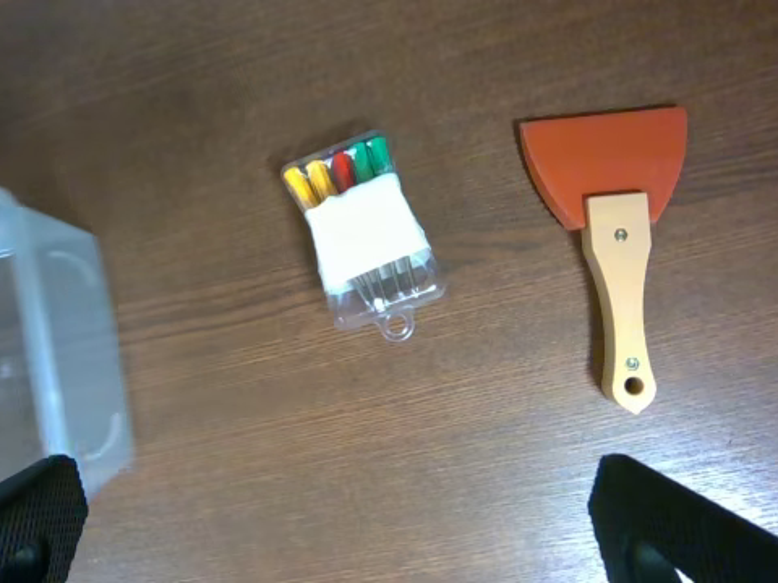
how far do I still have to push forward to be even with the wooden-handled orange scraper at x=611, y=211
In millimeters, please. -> About 232 millimeters
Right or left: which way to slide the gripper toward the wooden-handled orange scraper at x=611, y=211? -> Right
